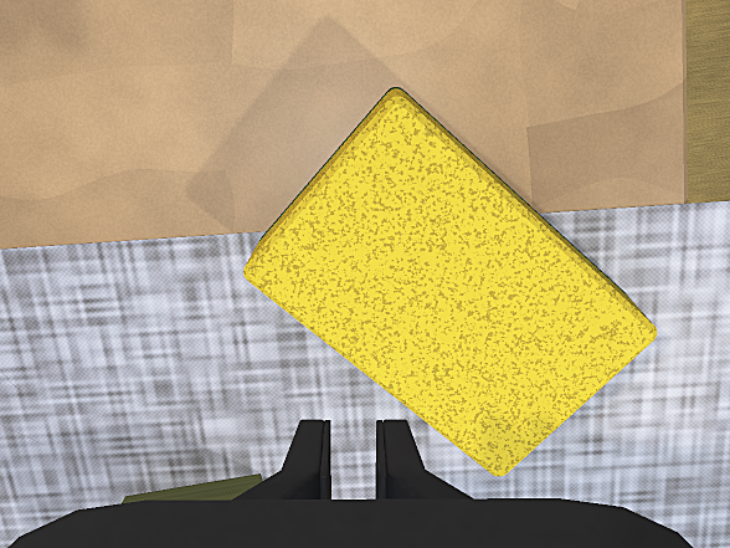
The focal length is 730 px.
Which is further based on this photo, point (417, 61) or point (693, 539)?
point (693, 539)

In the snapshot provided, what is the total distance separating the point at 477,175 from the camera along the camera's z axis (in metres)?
0.208

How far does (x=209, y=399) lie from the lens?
0.272 meters

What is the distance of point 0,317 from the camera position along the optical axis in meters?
0.263

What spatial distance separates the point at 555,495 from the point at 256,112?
7.15 inches

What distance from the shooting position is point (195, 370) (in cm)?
26.8

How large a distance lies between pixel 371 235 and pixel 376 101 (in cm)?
4.9

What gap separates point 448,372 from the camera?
0.751 ft

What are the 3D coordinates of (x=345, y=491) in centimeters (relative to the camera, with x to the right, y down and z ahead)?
(-0.7, 8.4, 28.4)

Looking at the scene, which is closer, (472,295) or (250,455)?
(472,295)

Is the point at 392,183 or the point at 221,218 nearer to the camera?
the point at 392,183

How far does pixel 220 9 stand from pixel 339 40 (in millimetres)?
38

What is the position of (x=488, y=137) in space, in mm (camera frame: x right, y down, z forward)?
(40, -45, 238)

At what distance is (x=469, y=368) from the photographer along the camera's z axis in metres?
0.228

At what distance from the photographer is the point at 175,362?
0.267 metres

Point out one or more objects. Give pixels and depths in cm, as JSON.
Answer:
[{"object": "sponge", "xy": [447, 287], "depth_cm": 22.0}]

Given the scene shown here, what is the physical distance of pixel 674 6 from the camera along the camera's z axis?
224 millimetres

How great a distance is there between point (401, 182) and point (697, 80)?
94.5cm
